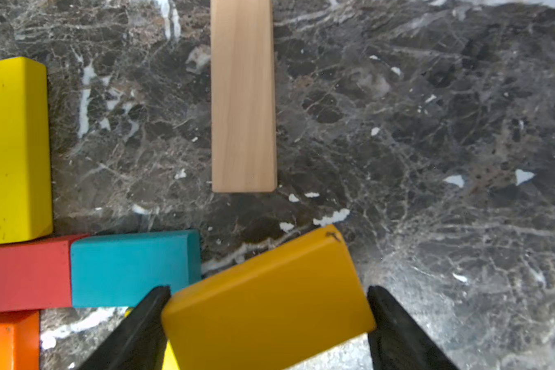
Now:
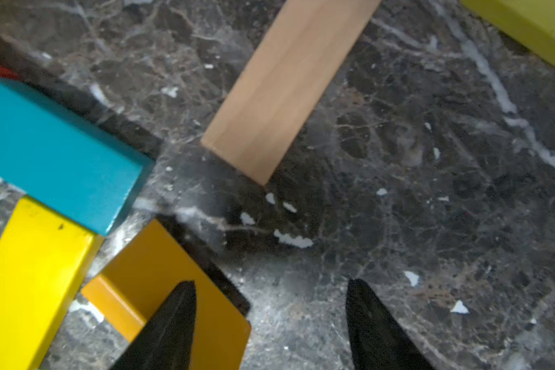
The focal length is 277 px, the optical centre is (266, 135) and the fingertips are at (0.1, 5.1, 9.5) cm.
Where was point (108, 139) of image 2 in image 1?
[158, 234]
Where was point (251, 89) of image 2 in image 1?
[224, 131]
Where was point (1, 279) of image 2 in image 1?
out of view
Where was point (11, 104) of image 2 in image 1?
[90, 252]
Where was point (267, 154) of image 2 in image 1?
[261, 166]
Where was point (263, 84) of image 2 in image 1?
[229, 122]
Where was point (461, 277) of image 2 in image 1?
[500, 149]
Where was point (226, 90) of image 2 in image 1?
[211, 145]
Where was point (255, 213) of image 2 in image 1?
[289, 218]
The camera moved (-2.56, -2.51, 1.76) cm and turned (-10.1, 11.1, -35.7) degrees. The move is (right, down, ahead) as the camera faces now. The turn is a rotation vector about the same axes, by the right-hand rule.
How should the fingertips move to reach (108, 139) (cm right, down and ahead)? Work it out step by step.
In image 1: (158, 234)
Lens distortion: small, but non-square pixels can throw off triangulation
Estimated depth ≈ 10.7 cm
Right of the camera = (x - centre x) * depth / focal length = (108 - 266) * 10.7 / 277 = -6.1 cm
Down from the camera = (y - centre y) * depth / focal length = (139 - 135) * 10.7 / 277 = 0.2 cm
From the fingertips = (right, down, depth) - fingertips = (-6.1, 0.2, 10.7) - (0.1, 5.1, 9.5) = (-6.2, -4.9, 1.2) cm
Would the fingertips close on that exact spot? no
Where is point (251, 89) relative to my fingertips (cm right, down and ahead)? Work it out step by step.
In image 1: (224, 131)
Lens distortion: small
With the camera's turn undone = (224, 131) rotated by (10.1, -11.1, 35.7) degrees = (195, 40)
Parallax in x = 195 - 251 = -56 px
Pixels from centre = 195 - 266 = -71 px
Depth = (focal length * move right - pixels from centre * move ahead) / parallax = (277 * (-2.56) - (-71) * 1.76) / (-56) = (-709.12 - (-124.96)) / (-56) = -584.16 / (-56) = 10.4 cm
Right of the camera = (x - centre x) * depth / focal length = (251 - 266) * 10.4 / 277 = -0.6 cm
Down from the camera = (y - centre y) * depth / focal length = (89 - 135) * 10.4 / 277 = -1.7 cm
From the fingertips = (right, down, depth) - fingertips = (-0.6, -1.7, 10.4) - (0.1, 5.1, 9.5) = (-0.7, -6.8, 0.9) cm
Would the fingertips close on that exact spot? no
